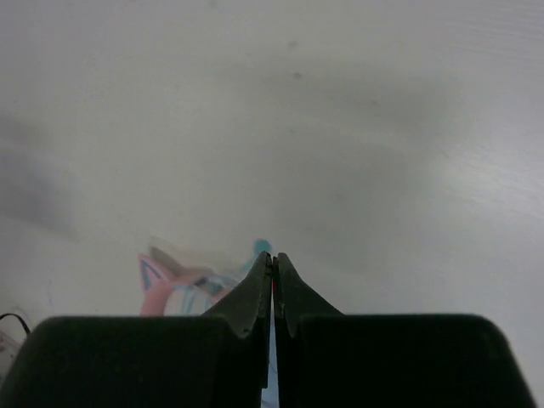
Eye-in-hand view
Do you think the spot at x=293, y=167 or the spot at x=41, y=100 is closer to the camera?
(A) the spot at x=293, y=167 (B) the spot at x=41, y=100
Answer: A
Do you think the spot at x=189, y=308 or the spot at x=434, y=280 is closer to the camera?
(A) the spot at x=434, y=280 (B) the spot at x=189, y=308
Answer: A
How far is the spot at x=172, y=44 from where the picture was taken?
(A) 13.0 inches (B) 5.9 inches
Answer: A
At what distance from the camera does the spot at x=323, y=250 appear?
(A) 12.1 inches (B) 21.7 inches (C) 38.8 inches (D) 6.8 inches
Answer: A
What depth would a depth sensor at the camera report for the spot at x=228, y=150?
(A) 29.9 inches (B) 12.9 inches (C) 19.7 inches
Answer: B
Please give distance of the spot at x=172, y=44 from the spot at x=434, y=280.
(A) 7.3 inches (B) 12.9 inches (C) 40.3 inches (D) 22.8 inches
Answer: B
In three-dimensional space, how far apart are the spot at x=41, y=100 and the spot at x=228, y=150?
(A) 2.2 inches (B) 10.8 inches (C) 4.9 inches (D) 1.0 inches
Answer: B
